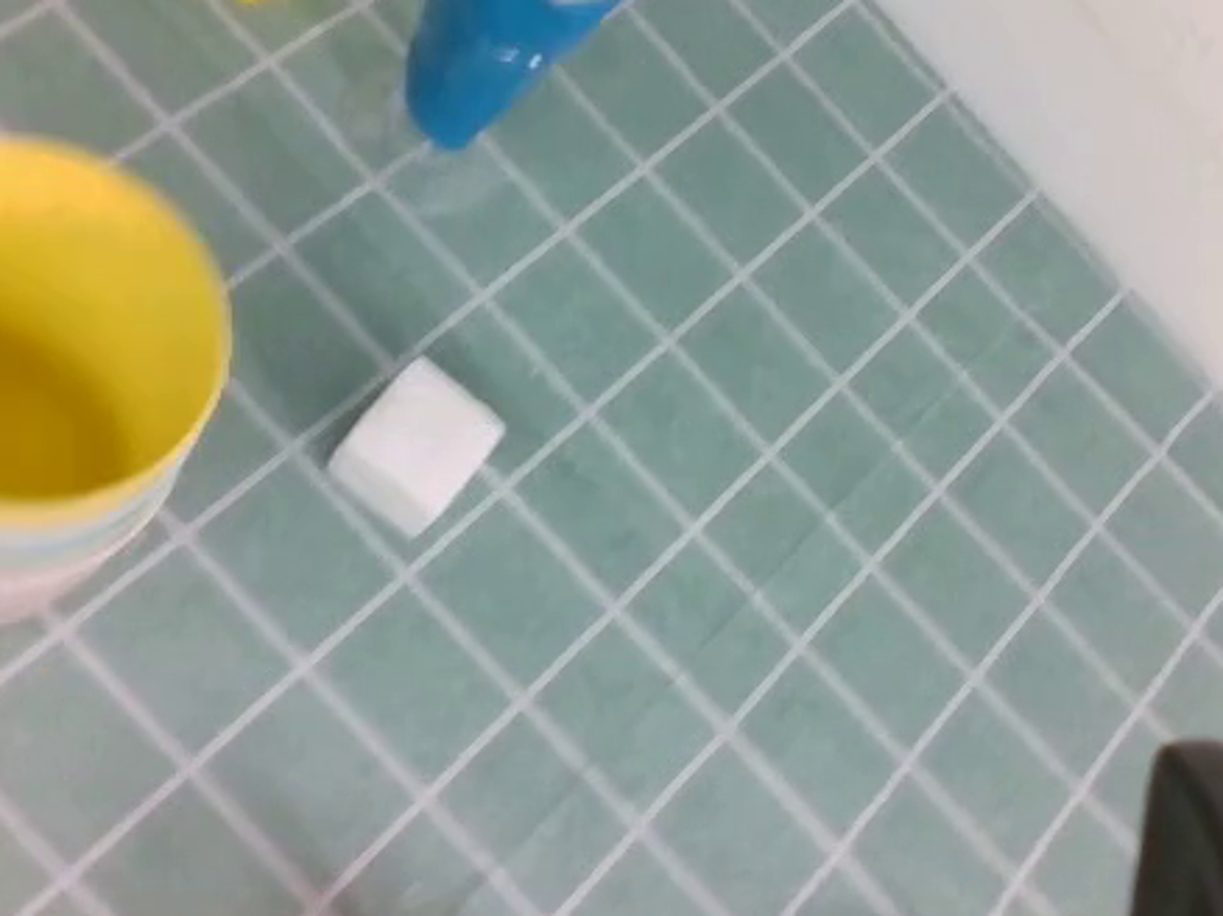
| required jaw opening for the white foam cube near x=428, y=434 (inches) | 1.8 |
